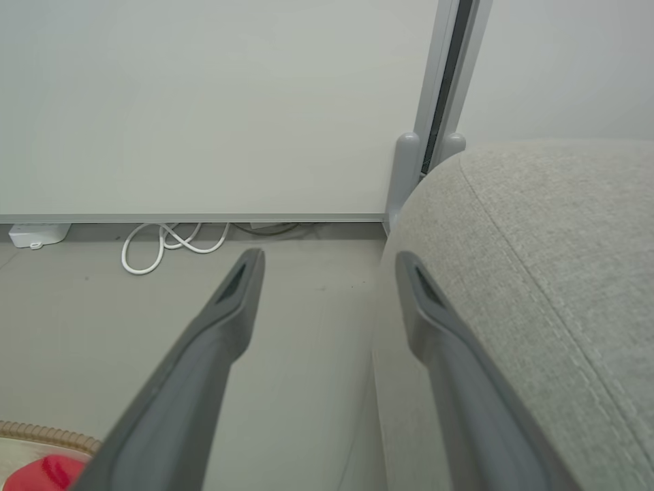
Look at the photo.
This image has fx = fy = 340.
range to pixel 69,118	50.3 cm.
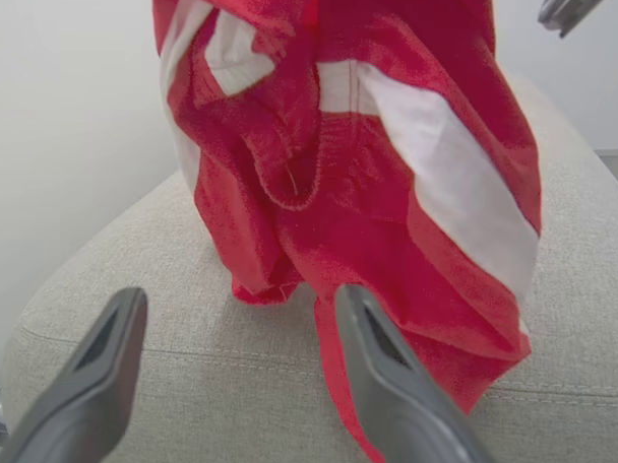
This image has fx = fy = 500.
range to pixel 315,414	30.1 cm.
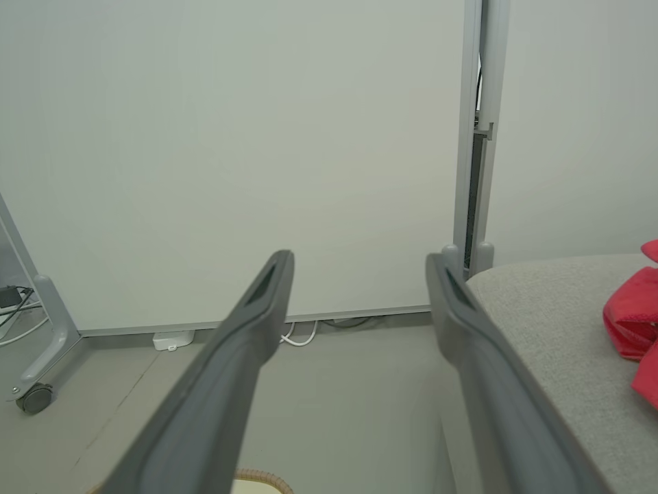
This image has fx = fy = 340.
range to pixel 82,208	74.5 cm.
